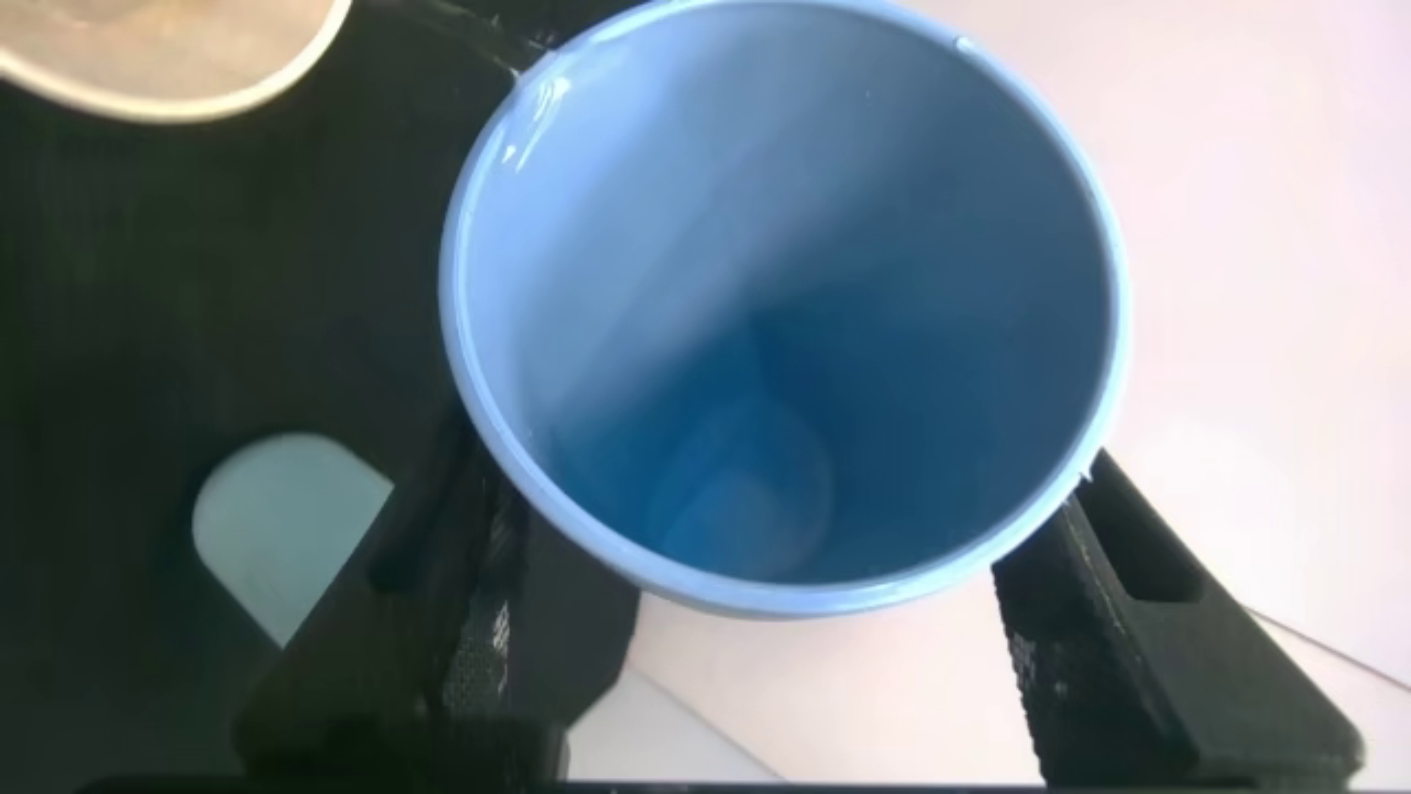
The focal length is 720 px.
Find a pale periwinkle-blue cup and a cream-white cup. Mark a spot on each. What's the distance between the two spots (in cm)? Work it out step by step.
Pale periwinkle-blue cup: at (785, 287), depth ≈ 13.3 cm
Cream-white cup: at (164, 51), depth ≈ 14.6 cm
Difference across the image ≈ 13.7 cm
Depth difference = 14.6 - 13.3 = 1.3 cm
Total distance = √(difference across the image² + depth difference²) = √(13.7² + 1.3²) = 13.8 cm
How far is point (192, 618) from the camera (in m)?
0.30
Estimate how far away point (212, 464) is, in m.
0.27
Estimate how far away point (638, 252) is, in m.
0.12
